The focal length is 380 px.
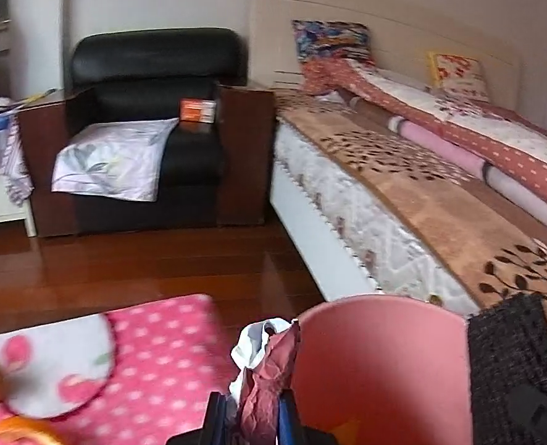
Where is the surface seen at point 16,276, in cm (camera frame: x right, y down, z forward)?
(-91.6, 14.7, 113.5)

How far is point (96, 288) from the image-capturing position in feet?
3.677

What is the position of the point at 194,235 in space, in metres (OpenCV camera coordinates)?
(-0.298, 0.046, 1.435)

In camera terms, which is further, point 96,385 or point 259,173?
point 259,173

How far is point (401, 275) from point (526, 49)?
2.499 metres

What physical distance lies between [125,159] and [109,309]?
511 mm

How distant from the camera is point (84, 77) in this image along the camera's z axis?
154.5cm

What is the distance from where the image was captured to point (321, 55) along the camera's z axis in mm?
1681

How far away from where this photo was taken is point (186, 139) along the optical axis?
4.370 feet

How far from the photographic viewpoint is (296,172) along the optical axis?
1.206 metres

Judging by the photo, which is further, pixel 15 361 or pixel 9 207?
pixel 9 207

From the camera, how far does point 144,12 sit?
5.437ft

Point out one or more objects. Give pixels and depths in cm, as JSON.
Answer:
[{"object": "crumpled reddish wrapper", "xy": [257, 428], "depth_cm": 10.4}]

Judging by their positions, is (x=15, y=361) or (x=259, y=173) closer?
(x=15, y=361)

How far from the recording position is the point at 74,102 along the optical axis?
124.1 cm

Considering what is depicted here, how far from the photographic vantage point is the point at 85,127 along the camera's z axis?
4.499 feet

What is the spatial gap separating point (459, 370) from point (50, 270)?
130.0cm

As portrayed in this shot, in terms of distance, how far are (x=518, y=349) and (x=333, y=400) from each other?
221 millimetres
